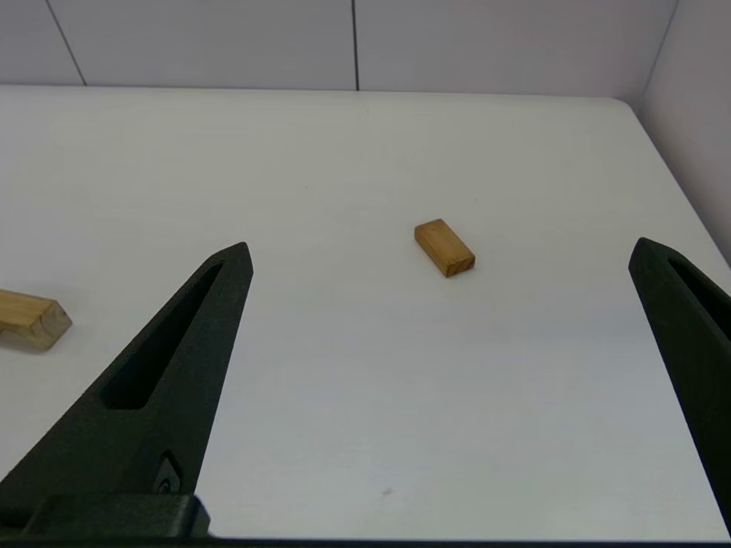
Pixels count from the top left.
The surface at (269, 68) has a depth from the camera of 662 mm.
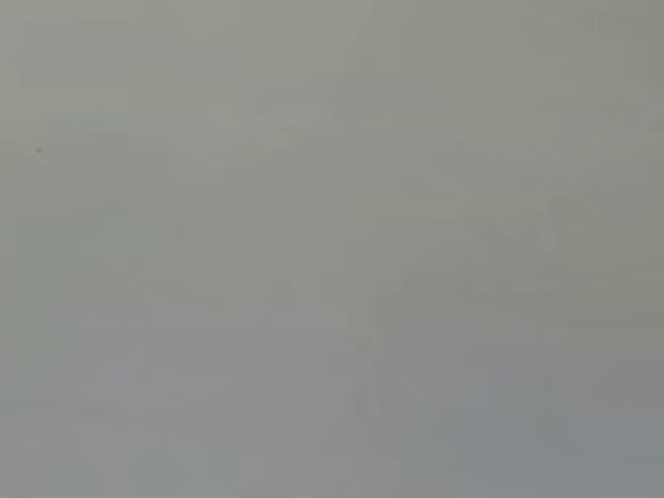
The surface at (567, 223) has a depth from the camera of 499 mm.
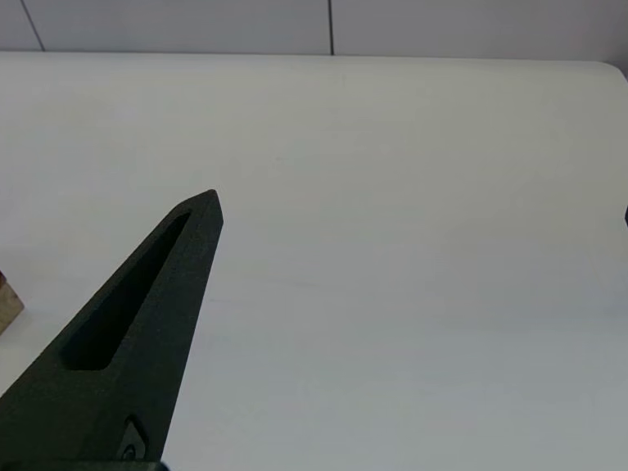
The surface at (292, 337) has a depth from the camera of 371 mm.
